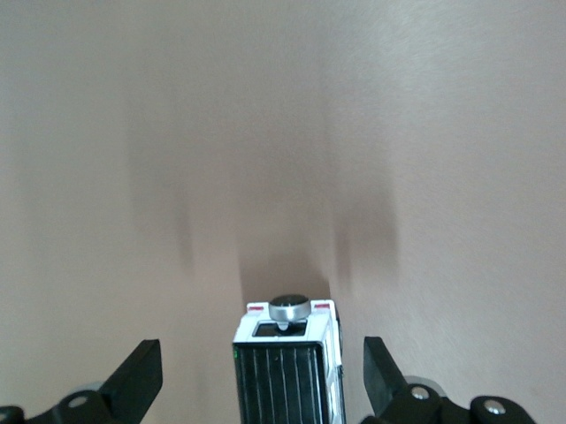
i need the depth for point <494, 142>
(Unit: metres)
0.177 m.
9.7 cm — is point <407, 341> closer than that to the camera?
Nope
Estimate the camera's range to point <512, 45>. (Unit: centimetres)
Close to 17.2 cm.
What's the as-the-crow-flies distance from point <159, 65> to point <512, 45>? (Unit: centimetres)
approx 19.5 cm
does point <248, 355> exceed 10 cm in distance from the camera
Yep
